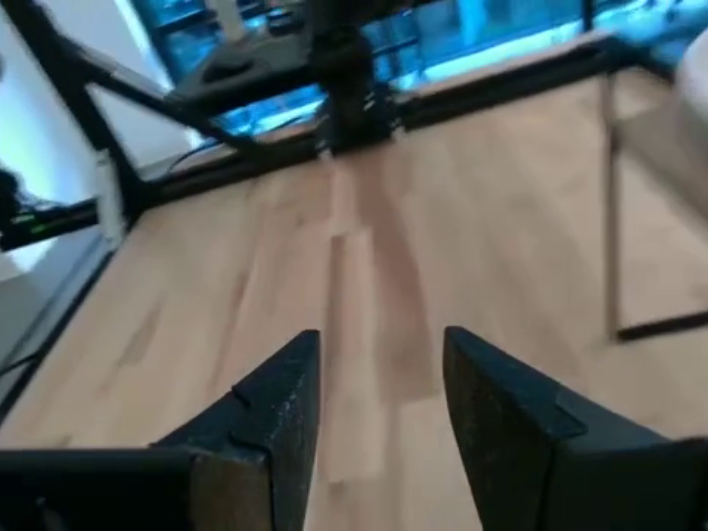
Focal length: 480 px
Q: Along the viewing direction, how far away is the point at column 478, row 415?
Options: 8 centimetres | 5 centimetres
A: 8 centimetres
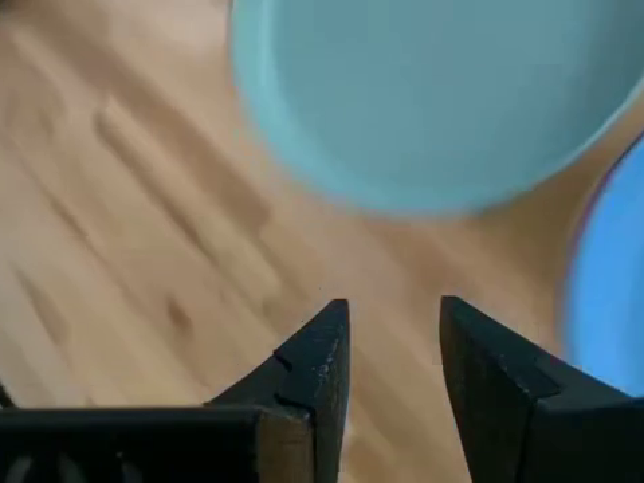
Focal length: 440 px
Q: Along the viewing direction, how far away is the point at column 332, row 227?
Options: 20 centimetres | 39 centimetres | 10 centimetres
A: 39 centimetres
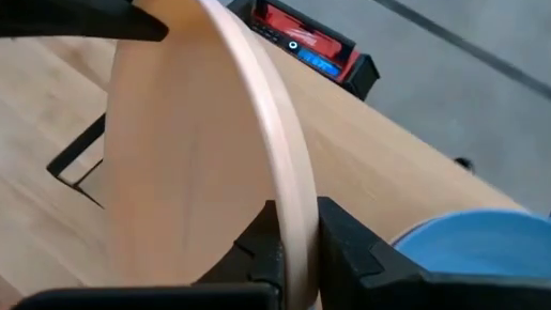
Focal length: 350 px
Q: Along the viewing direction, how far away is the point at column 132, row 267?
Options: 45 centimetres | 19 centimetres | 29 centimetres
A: 19 centimetres
